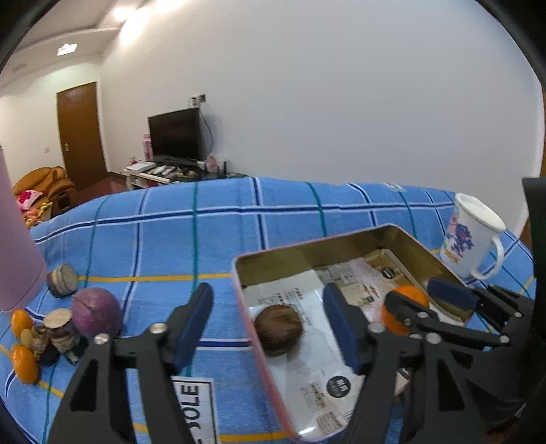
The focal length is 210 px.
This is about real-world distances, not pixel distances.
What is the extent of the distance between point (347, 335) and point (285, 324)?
7.5 centimetres

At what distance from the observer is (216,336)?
15.7cm

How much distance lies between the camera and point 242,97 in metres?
1.230

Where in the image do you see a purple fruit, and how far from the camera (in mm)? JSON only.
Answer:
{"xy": [96, 313], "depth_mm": 117}

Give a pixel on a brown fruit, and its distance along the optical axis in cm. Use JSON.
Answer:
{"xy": [278, 324], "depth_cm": 14.4}

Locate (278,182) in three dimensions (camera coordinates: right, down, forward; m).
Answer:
(0.016, -0.070, 0.277)

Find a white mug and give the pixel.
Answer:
[473,244]

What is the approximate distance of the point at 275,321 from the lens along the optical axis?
146 millimetres

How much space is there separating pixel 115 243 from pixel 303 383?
26.1 centimetres

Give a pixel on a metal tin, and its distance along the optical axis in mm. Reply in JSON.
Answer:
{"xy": [307, 248], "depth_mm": 198}

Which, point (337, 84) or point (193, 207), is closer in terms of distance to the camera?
point (193, 207)

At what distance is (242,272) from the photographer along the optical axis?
0.605ft

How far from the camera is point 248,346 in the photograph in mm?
152

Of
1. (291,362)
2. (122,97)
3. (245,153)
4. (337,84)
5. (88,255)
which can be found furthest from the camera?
(122,97)

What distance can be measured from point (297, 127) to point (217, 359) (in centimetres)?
128.1

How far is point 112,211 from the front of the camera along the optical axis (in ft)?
0.766

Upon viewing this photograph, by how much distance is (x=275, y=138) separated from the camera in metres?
1.265

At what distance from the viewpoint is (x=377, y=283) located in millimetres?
205

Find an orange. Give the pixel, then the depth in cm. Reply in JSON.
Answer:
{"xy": [414, 293], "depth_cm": 14.3}

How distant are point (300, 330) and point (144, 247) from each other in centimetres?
19.9

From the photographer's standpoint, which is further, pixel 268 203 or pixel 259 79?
pixel 259 79

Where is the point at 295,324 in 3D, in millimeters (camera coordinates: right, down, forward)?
(21, 69, 146)
